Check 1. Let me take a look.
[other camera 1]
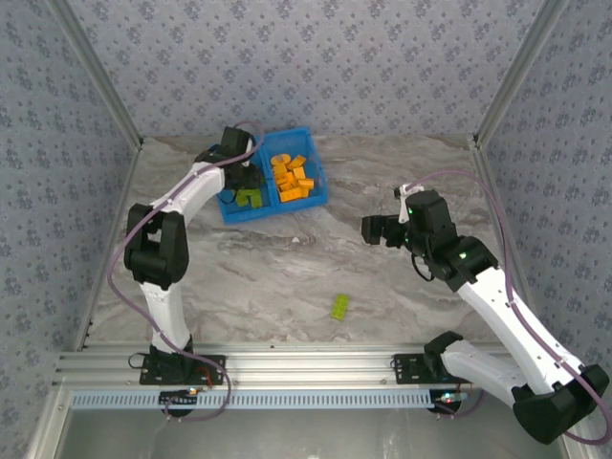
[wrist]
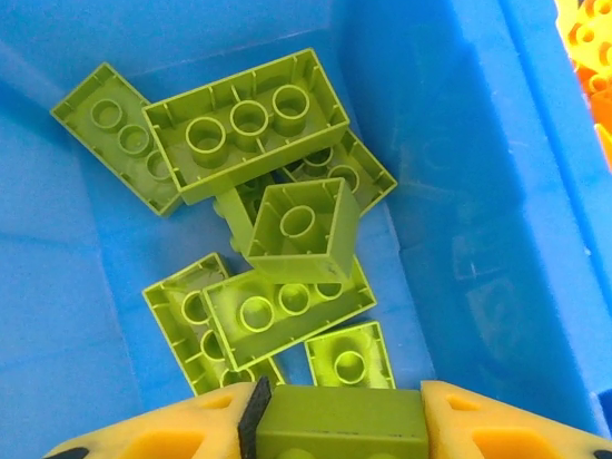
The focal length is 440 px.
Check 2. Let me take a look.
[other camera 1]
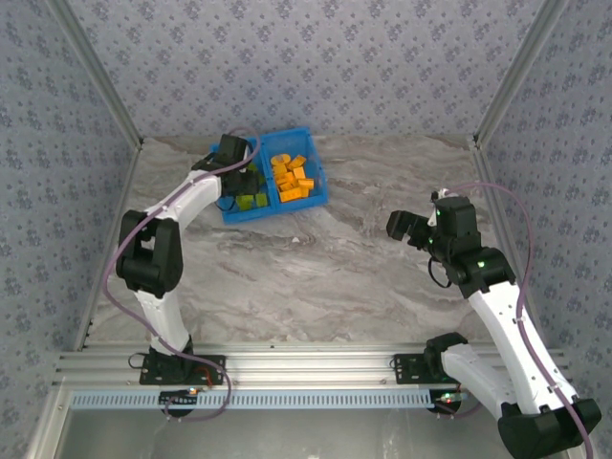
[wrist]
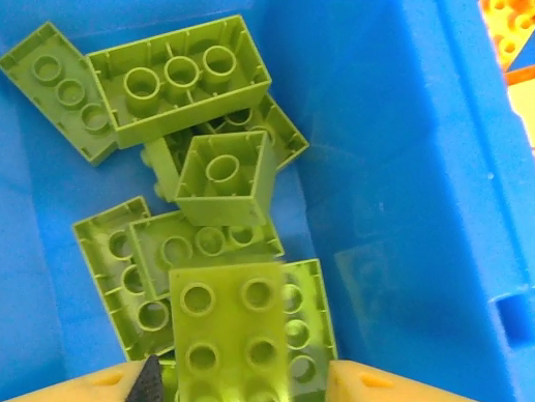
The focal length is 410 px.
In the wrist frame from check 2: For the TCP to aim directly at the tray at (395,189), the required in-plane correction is 1.8 inches right and 1.3 inches up.
